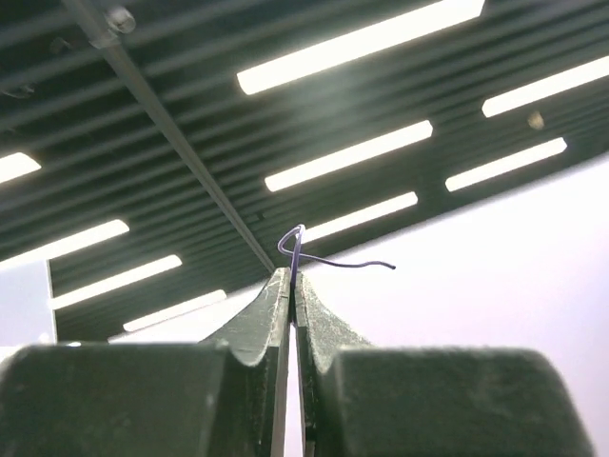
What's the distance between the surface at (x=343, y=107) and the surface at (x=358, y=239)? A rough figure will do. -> 1.50 metres
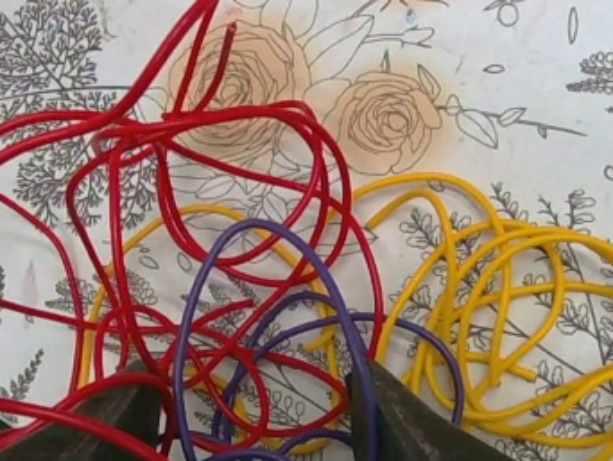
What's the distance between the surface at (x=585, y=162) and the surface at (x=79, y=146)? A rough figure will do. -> 0.13 metres
